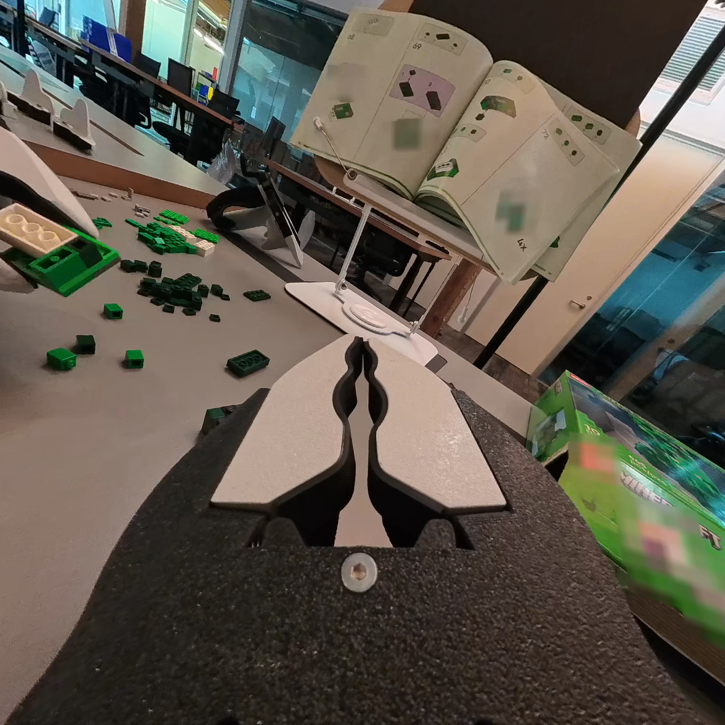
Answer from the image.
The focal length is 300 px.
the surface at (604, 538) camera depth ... 0.197 metres
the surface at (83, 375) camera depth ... 0.176 metres
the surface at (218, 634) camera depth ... 0.043 metres
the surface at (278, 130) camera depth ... 3.217 metres
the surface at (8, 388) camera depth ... 0.152 metres
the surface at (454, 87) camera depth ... 0.342 metres
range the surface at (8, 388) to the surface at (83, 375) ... 0.029 metres
